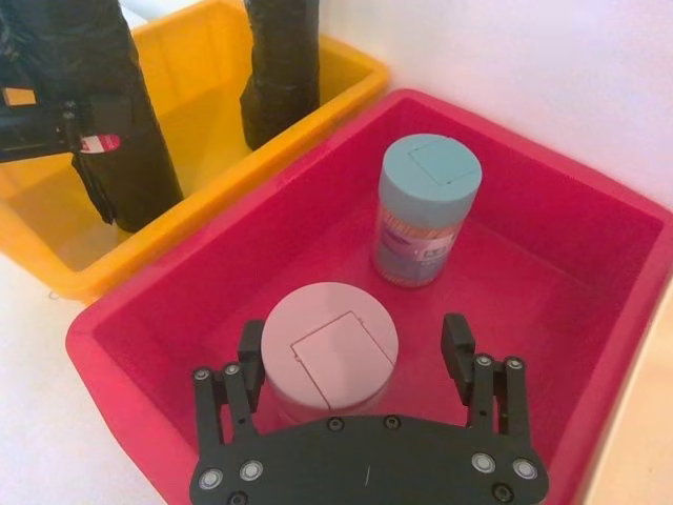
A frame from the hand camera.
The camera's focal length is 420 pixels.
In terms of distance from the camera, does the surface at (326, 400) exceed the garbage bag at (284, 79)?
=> No
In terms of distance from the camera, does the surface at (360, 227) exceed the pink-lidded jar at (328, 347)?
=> Yes
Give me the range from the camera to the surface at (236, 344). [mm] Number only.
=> 228
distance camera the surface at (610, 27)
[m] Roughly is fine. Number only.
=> 0.19
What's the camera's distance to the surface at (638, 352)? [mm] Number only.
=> 152
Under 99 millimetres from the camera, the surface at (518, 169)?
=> No
